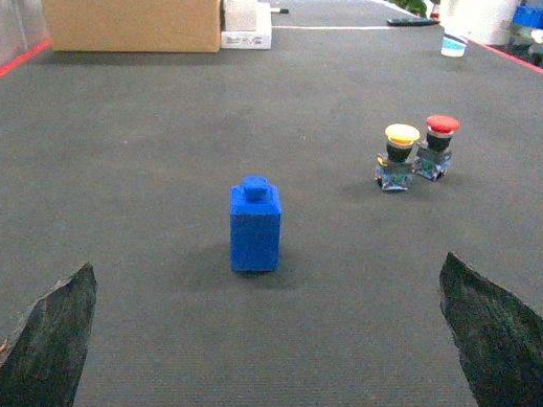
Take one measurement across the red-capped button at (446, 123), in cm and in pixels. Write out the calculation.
Actual size ≈ 4.1 cm
Opposite edges: (427, 123), (459, 123)
Size in pixels = 459 - 427 = 32 px
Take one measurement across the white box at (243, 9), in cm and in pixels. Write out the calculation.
Actual size ≈ 8.4 cm
Opposite edges: (224, 9), (255, 9)
Size in pixels = 255 - 224 = 31 px
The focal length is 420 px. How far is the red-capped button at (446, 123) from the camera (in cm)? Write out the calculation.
Depth = focal length × actual size / size in pixels = 420 × 4.1 / 32 = 53.8 cm
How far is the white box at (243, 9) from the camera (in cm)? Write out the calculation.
Depth = focal length × actual size / size in pixels = 420 × 8.4 / 31 = 113.8 cm
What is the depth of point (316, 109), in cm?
78.6
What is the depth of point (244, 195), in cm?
39.0
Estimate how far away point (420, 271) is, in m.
0.412
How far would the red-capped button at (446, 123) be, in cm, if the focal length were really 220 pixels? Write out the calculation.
Depth = focal length × actual size / size in pixels = 220 × 4.1 / 32 = 28.2 cm
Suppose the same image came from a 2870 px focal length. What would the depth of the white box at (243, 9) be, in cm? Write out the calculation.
Depth = focal length × actual size / size in pixels = 2870 × 8.4 / 31 = 777.7 cm
